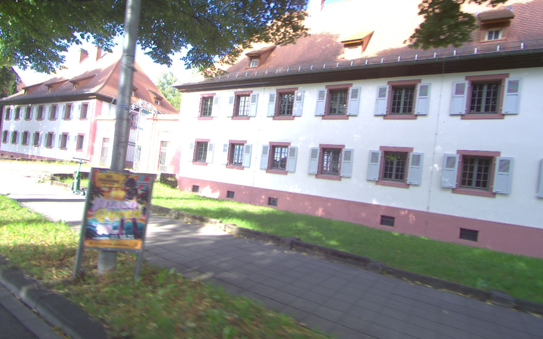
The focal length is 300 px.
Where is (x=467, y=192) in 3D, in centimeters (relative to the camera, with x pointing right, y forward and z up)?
(798, 1220, -92)

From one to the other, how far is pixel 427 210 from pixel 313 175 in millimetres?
5495

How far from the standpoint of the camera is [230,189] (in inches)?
723

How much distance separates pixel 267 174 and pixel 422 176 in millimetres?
7978

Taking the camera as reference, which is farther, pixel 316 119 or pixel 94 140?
pixel 94 140

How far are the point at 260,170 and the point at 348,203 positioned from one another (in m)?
5.48

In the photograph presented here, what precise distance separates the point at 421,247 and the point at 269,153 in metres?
10.6

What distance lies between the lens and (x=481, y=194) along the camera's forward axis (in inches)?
470

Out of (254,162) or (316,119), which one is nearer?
(316,119)

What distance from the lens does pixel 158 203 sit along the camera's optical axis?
9.64 metres

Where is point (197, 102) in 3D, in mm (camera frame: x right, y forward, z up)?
(-5143, 20609, 4444)

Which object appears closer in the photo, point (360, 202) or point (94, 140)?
point (360, 202)

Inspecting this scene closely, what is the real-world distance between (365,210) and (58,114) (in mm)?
32817

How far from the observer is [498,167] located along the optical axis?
11.7 m

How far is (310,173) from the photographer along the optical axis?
15.8m

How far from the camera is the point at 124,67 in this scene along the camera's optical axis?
3.47 m

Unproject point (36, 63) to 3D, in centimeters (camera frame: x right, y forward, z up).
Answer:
(-1017, 1281, 439)

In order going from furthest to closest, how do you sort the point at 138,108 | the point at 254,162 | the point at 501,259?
the point at 138,108
the point at 254,162
the point at 501,259

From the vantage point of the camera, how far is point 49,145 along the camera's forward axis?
32100mm

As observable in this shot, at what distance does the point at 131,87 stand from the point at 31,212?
4.70 metres

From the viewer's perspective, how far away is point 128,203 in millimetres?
3421

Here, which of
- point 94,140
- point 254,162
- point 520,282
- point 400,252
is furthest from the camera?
point 94,140

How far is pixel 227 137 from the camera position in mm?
18957
